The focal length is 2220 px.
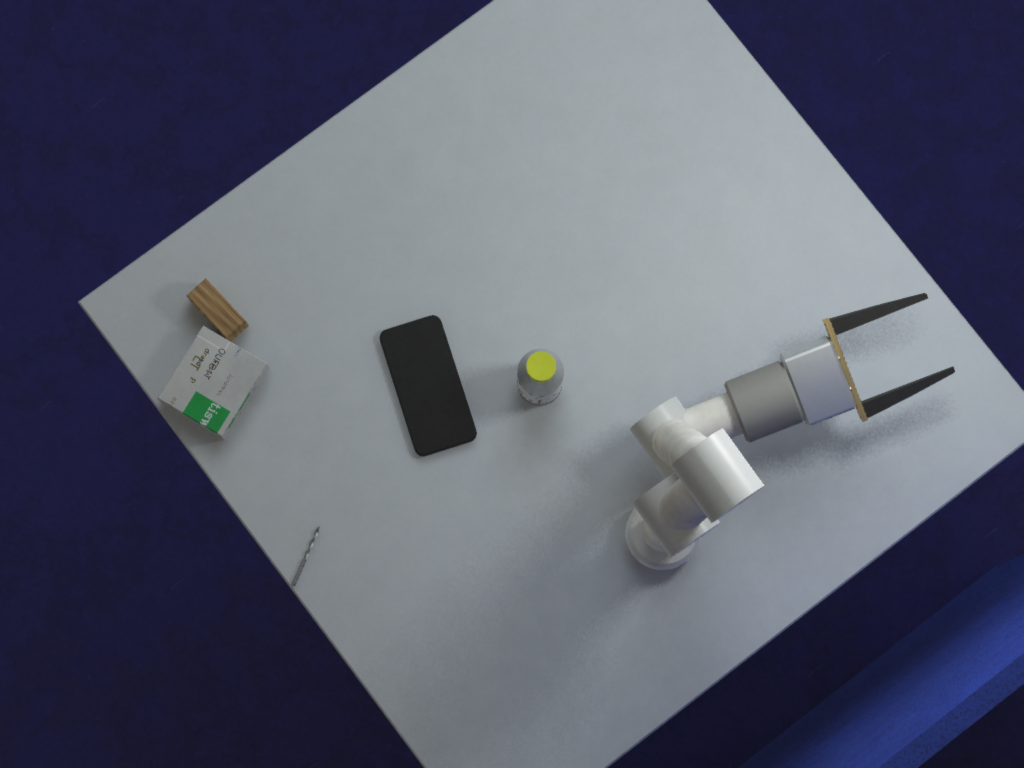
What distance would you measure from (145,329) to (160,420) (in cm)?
66.5

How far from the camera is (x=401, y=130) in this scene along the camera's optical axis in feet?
7.835

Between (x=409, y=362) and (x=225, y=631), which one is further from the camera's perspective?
(x=225, y=631)

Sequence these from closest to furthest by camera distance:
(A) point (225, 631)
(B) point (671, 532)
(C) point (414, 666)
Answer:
(B) point (671, 532), (C) point (414, 666), (A) point (225, 631)

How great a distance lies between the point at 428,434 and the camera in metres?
2.325

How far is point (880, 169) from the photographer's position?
3064mm

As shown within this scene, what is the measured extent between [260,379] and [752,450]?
523mm

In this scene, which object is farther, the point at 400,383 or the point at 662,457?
the point at 400,383

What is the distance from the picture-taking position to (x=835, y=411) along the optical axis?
2232mm

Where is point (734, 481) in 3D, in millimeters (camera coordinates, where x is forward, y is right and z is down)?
(1957, 197, 86)

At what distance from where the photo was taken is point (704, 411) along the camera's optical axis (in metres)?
2.234

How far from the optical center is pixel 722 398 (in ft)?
7.343

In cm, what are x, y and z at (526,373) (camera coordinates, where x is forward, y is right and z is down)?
(225.2, 1.5, -1.1)

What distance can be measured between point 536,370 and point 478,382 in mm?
123

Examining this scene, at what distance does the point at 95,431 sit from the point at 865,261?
3.774 ft

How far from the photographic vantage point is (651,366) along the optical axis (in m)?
2.346

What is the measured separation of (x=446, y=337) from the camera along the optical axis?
234.4 cm

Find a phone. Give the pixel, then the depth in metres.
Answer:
(428, 385), 2.333 metres
